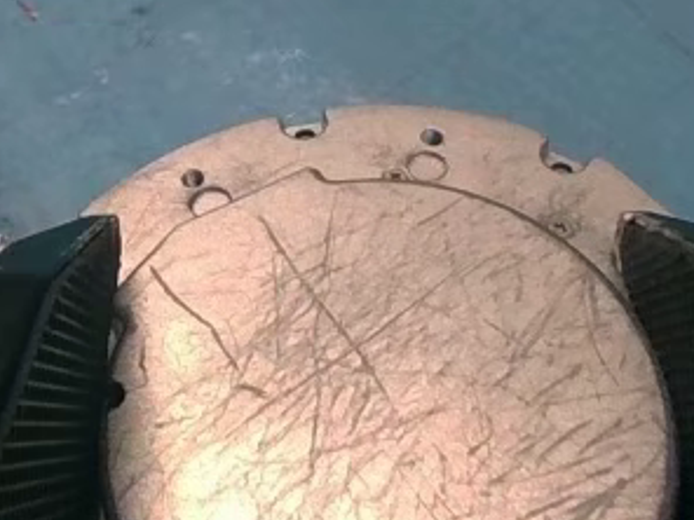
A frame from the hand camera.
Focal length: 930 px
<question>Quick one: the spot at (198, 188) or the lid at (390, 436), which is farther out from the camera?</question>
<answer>The more distant is the spot at (198, 188).</answer>
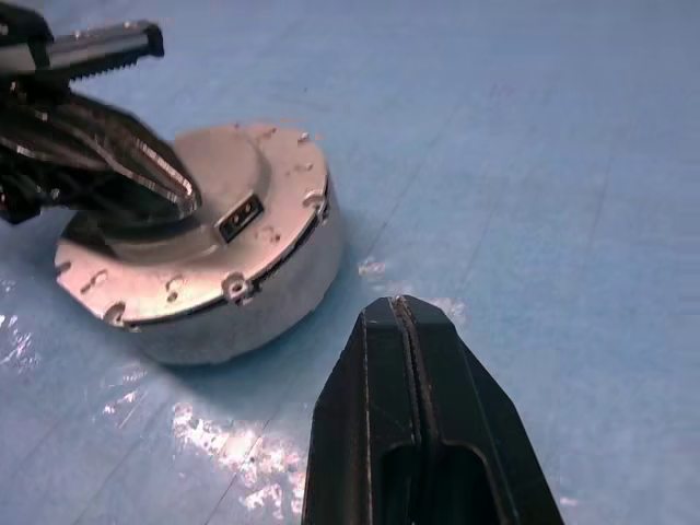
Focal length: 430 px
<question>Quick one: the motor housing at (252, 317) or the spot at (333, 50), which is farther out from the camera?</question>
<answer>The more distant is the spot at (333, 50).</answer>
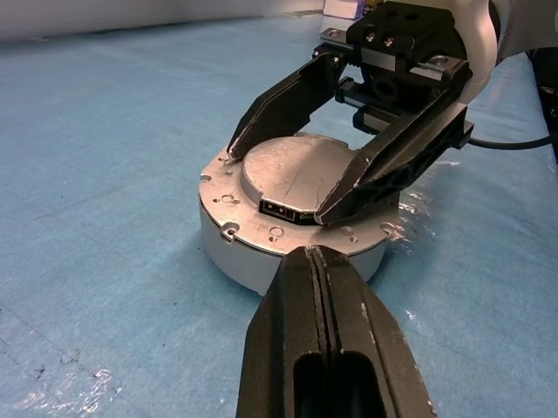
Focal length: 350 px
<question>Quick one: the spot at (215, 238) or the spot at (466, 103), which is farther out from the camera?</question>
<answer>The more distant is the spot at (466, 103).</answer>
